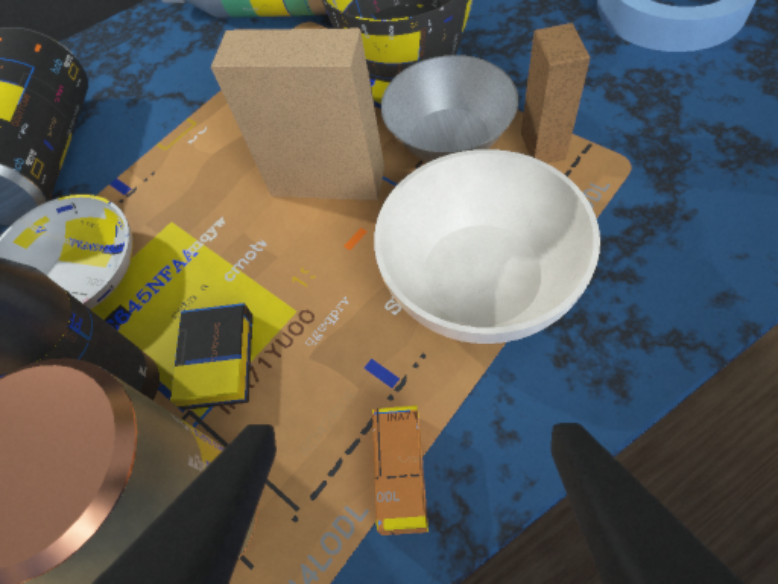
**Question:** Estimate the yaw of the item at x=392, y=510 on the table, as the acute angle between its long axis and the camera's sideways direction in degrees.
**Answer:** 87

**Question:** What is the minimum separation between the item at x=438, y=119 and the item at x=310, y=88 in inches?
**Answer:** 0.2

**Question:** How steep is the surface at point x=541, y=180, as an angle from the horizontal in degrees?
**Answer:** 81

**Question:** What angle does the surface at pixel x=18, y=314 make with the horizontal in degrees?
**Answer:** 71

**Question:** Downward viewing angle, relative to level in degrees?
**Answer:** 60

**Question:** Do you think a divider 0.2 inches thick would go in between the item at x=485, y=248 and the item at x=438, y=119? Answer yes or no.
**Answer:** yes

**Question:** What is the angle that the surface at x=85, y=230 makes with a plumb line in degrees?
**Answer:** 55

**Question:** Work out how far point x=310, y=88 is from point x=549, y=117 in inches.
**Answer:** 5.3

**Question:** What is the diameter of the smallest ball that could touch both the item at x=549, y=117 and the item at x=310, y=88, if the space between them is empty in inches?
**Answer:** 3.6

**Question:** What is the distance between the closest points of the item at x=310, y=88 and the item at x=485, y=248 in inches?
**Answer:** 1.1

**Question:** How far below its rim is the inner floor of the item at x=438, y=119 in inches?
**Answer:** 1.2

